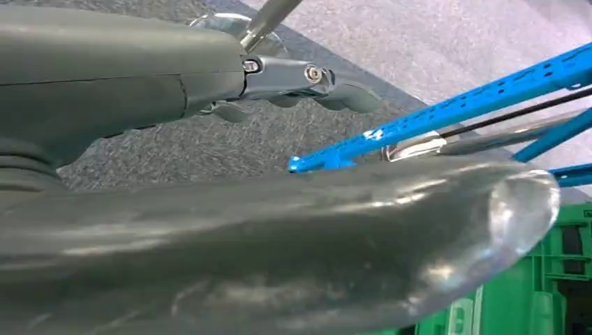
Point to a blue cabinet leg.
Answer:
[447, 112]

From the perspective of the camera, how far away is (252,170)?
406 millimetres
